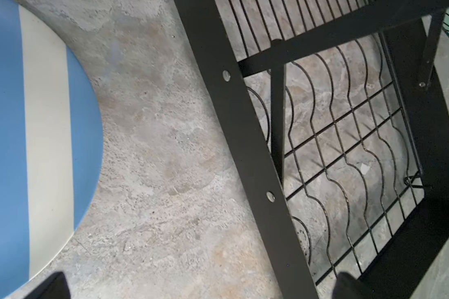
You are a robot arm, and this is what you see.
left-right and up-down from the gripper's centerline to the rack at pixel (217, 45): right: 12 millimetres / up: 46 millimetres
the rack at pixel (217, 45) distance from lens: 200 millimetres
